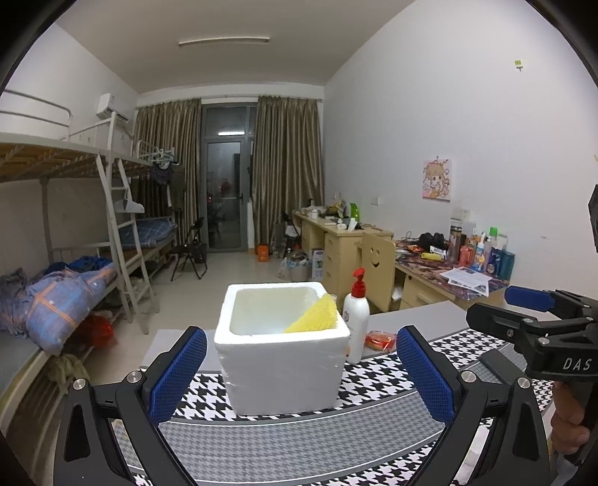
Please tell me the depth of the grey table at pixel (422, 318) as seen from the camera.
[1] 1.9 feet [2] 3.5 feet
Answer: [1] 1.9 feet
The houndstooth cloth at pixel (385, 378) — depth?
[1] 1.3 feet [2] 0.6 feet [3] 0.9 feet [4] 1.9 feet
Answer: [1] 1.3 feet
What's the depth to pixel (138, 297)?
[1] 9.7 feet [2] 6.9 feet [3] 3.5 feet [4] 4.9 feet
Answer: [4] 4.9 feet
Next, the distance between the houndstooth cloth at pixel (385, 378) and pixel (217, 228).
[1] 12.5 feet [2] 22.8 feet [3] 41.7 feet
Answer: [1] 12.5 feet
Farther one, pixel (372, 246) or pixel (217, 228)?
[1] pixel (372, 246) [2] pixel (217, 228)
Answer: [2] pixel (217, 228)
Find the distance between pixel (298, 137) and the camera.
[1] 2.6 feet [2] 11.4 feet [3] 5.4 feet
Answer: [2] 11.4 feet
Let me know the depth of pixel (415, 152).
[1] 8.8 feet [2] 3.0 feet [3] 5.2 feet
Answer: [3] 5.2 feet
